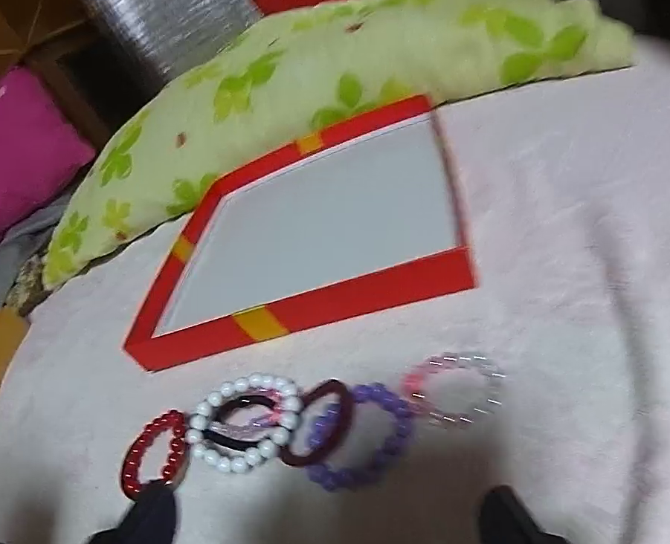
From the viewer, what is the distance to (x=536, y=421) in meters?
0.181

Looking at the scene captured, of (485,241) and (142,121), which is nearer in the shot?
(485,241)

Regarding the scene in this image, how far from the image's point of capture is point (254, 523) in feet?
0.669

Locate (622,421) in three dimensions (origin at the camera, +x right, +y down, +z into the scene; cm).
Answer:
(12.4, 5.8, 16.0)

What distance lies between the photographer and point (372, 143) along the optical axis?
0.458 metres

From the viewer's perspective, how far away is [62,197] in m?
0.868

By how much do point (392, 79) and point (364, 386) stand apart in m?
0.360

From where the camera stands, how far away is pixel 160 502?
0.091m

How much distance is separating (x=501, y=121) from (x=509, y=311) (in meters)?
0.246

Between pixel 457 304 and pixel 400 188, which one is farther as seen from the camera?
pixel 400 188

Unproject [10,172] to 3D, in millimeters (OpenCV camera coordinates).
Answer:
(-700, -259, 806)

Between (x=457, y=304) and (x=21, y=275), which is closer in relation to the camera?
(x=457, y=304)

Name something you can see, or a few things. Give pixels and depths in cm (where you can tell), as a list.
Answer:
- green flowered pillow [354,40]: 46.8 cm
- shallow red box [309,315]: 28.2 cm
- dark maroon band [314,432]
- red bead bracelet [155,454]

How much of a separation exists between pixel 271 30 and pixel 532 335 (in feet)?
2.151

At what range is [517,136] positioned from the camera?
372mm

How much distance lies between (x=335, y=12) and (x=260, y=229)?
18.64 inches

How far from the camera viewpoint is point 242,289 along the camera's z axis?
1.191 ft

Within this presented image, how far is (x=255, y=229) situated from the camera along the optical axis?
0.431 m
